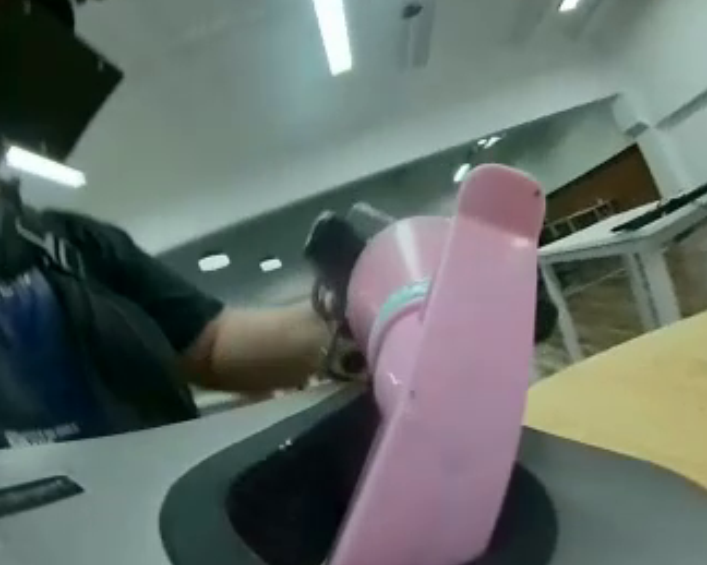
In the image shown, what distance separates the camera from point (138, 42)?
98.24 inches

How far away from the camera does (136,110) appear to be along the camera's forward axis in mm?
3271

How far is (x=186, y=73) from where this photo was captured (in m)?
3.06

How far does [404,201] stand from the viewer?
538.5 centimetres

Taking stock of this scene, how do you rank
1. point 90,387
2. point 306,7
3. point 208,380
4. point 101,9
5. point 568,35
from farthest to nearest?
1. point 568,35
2. point 306,7
3. point 101,9
4. point 208,380
5. point 90,387

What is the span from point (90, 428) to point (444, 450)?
0.26 meters

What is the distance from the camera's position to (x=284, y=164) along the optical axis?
179.85 inches

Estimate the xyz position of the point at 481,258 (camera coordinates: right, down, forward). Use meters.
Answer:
(0.036, -0.006, 0.090)

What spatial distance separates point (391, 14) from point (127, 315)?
432.2cm

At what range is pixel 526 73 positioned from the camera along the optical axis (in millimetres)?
4182

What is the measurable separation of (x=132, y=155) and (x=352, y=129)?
3.24 meters

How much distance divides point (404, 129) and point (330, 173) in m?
1.28

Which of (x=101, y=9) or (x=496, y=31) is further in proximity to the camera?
(x=496, y=31)

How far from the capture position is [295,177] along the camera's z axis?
4.54 metres

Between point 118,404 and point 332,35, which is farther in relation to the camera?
point 332,35

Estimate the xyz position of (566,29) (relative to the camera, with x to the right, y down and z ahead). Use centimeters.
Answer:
(353.6, -400.7, 377.1)

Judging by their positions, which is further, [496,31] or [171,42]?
[496,31]

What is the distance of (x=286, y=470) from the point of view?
8.2cm

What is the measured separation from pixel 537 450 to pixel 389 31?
4.56 meters

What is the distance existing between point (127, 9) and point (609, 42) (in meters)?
7.17

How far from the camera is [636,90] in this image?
3899 millimetres

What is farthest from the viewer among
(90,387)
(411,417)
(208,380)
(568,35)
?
(568,35)

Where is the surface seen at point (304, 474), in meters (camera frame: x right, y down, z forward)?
(-0.013, 0.052, 0.086)
